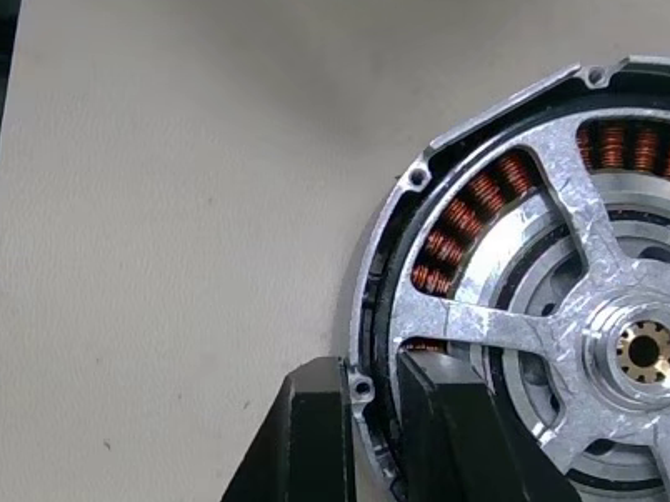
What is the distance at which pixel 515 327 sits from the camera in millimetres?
116

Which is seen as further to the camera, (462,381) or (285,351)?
(285,351)

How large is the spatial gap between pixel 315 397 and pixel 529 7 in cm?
11.6

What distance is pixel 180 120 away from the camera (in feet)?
0.439

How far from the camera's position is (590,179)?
0.395ft

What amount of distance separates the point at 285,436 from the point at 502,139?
7.4 cm

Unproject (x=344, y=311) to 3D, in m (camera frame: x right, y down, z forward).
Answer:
(0.002, 0.013, 0.138)

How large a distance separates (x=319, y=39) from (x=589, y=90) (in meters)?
0.055

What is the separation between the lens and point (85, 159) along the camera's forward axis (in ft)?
0.421

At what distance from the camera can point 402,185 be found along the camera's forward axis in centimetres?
12.0

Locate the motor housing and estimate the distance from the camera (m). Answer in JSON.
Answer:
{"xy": [495, 130], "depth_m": 0.126}

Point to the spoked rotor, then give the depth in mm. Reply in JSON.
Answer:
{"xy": [645, 346], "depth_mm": 116}

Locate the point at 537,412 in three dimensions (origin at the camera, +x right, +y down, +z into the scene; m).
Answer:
(0.036, 0.029, 0.118)

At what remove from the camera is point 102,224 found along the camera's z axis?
128mm

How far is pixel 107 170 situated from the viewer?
0.423 feet

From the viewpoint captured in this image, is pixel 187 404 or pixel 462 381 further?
pixel 187 404

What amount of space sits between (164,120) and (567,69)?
0.255 feet

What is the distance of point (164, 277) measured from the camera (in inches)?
5.10
